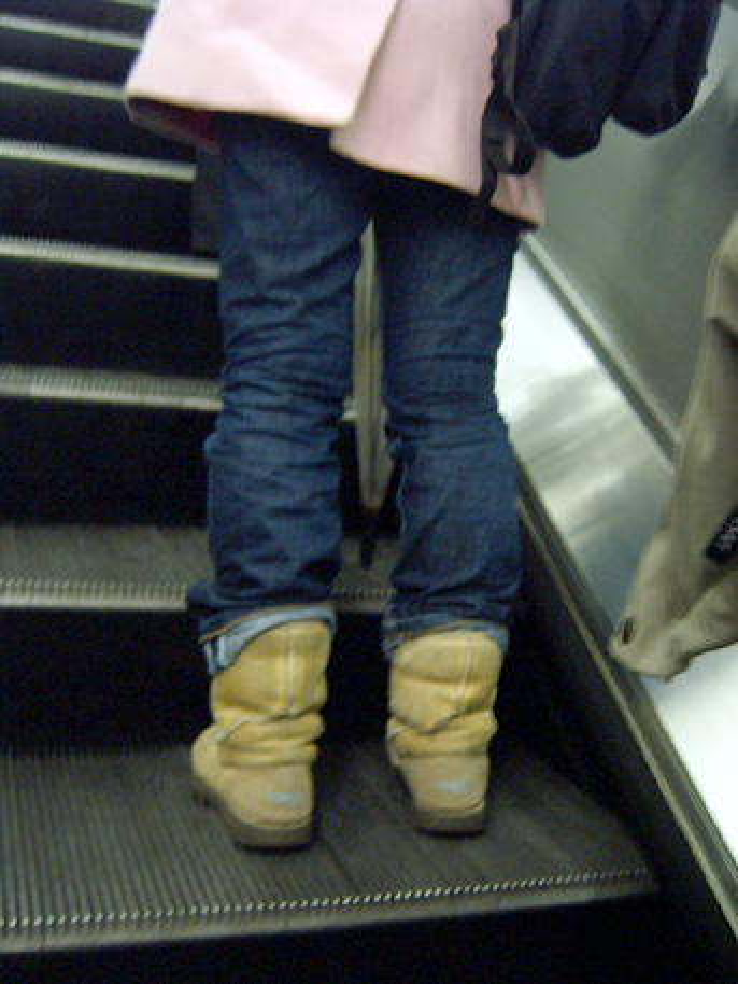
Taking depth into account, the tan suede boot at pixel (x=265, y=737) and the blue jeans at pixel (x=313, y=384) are 0.37 m apart.
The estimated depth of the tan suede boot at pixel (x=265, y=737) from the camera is 1.60 m.
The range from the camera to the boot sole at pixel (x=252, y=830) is 1.59 m.
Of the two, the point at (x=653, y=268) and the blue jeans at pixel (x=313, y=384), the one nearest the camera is the blue jeans at pixel (x=313, y=384).
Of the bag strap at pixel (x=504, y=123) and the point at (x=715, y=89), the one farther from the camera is the point at (x=715, y=89).
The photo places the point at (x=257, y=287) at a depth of 1.62 m.
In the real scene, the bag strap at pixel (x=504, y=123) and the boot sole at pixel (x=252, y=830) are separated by 0.76 m, point to point.
